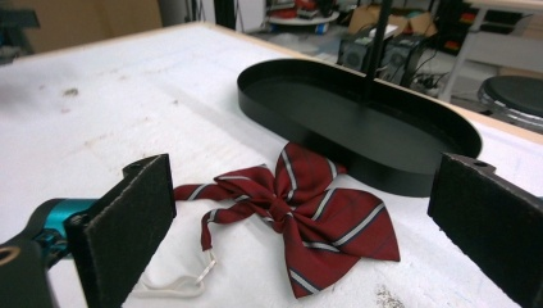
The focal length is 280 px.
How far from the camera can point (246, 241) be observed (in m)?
0.212

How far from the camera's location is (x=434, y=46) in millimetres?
2548

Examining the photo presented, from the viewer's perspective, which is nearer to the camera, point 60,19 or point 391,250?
point 391,250

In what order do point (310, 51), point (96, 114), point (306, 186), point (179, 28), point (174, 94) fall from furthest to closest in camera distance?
point (310, 51) → point (179, 28) → point (174, 94) → point (96, 114) → point (306, 186)

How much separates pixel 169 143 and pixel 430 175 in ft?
0.845

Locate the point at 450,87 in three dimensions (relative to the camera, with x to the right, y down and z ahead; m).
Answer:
(1.058, -0.393, 1.624)

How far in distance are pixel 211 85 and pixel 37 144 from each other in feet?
0.730

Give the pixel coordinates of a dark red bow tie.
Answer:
(301, 212)

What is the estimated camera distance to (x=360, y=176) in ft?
0.857

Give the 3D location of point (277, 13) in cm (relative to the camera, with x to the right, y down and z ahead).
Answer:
(6.9, -144.3, 283.3)

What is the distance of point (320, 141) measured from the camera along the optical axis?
0.894 feet

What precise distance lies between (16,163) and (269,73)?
323 millimetres

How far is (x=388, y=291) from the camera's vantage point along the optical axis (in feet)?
0.605

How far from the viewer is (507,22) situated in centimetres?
197.6

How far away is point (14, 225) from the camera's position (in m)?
0.219

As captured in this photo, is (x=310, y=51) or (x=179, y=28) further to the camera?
(x=310, y=51)

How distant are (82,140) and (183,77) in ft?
0.598

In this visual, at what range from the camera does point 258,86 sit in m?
0.410
